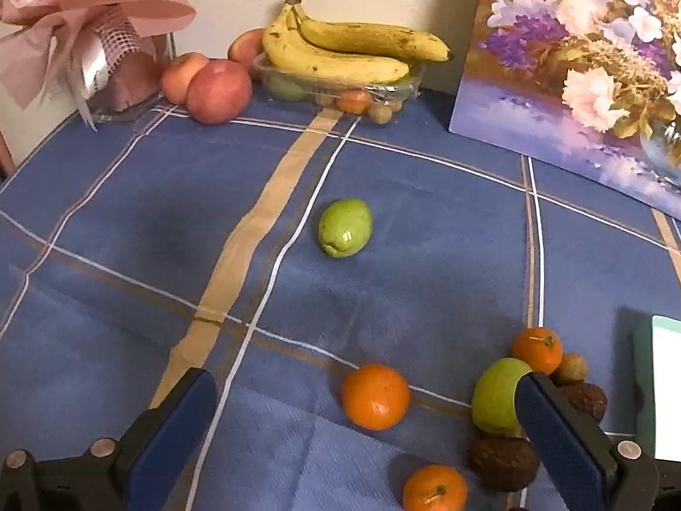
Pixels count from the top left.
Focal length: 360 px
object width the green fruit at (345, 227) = 39 mm
